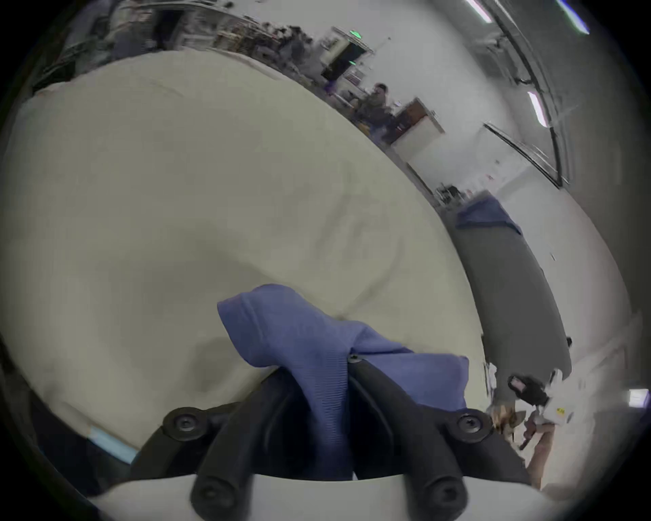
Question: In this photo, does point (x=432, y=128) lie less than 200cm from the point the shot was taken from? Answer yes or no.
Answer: No.

